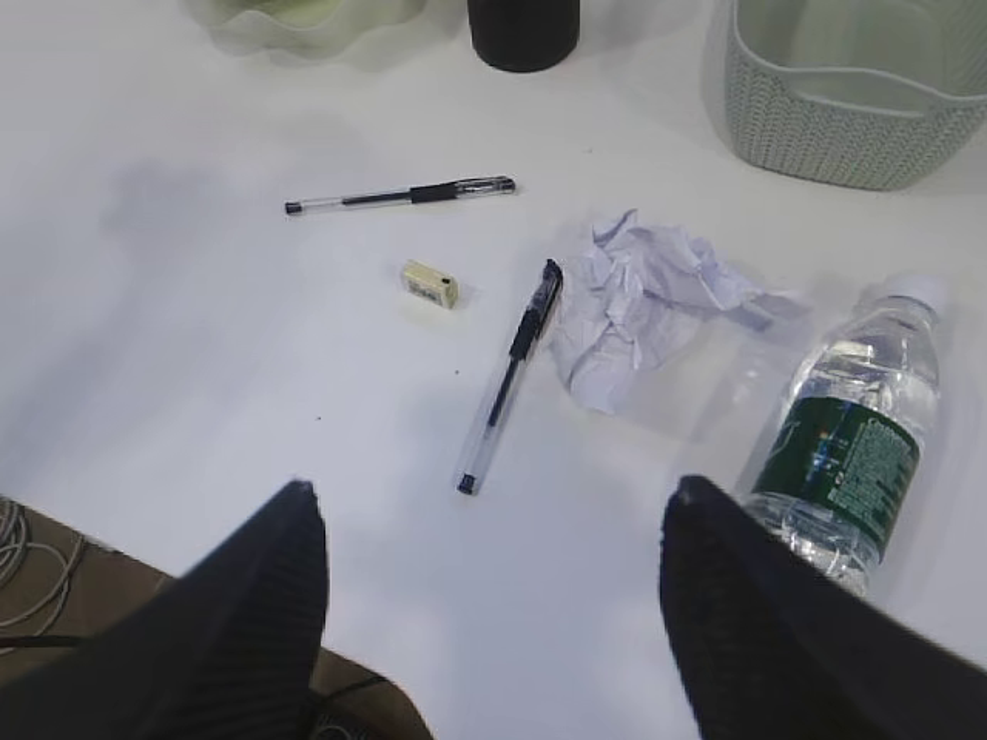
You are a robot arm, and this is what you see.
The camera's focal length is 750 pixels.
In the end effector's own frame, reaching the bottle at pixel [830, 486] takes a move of 6 in right, 5 in down and 7 in forward.
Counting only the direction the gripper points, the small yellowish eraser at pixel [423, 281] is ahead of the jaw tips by 13 in.
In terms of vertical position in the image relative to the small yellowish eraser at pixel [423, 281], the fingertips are further down.
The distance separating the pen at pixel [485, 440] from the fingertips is 12 in.
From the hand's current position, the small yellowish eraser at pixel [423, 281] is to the left.
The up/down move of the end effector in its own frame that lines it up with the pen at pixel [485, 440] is 6 in down.
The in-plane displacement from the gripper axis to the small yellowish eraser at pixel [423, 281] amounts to 1 in left and 3 in down.
